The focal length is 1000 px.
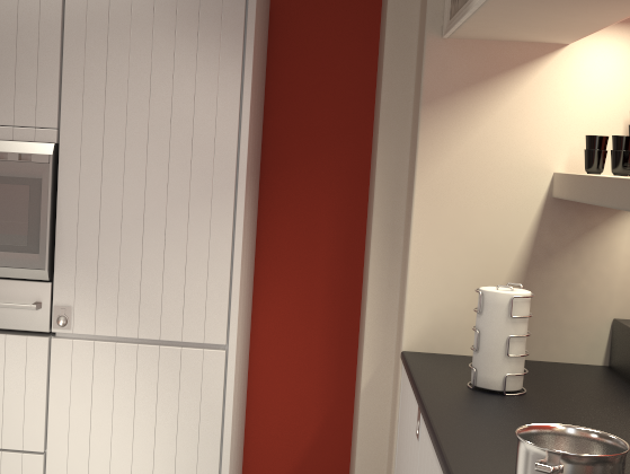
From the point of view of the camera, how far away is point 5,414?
11.3 feet

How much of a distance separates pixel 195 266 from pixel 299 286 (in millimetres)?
822

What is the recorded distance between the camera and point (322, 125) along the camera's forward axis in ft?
13.4

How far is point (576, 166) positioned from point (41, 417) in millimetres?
2021

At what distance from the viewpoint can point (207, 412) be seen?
136 inches

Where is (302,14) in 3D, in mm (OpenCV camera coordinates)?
(-52, -900, 4053)

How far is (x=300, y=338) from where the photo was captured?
4.16 m

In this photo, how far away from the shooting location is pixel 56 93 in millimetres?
3358

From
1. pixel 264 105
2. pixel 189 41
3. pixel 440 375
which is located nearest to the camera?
pixel 440 375

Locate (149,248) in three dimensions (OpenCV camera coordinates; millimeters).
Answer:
(-569, 41, 3398)

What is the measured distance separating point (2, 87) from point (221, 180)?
82cm

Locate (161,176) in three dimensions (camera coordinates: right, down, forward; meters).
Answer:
(-0.52, -0.21, 3.38)

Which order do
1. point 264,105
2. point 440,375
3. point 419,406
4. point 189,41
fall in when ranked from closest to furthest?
point 419,406 → point 440,375 → point 189,41 → point 264,105

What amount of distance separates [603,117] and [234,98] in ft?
4.00

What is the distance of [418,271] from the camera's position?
3427 mm

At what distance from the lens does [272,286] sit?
4.14 m

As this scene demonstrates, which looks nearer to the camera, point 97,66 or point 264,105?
point 97,66

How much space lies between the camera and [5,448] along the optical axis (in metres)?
3.46

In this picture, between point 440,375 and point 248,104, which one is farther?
point 248,104

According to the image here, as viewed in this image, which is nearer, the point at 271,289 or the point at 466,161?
the point at 466,161

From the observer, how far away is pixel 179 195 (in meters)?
3.38

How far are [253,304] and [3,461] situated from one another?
120 cm

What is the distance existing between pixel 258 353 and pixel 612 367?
1.44 metres
